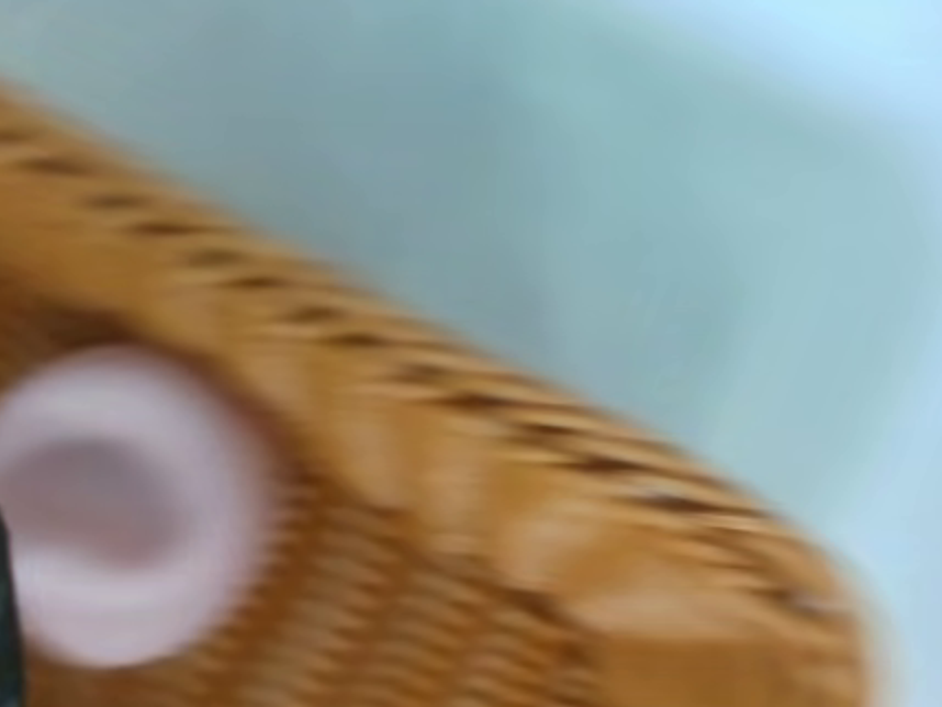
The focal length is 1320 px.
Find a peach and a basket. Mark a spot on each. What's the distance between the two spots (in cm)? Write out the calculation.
Peach: pixel (115, 499), depth ≈ 28.6 cm
Basket: pixel (492, 571), depth ≈ 31.3 cm
Difference across the image ≈ 8.5 cm
Depth difference = 31.3 − 28.6 = 2.7 cm
Distance = √(difference across the image² + depth difference²) = √(8.5² + 2.7²) = 8.9 cm
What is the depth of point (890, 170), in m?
0.34
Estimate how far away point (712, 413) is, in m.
0.33
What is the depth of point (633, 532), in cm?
23.9
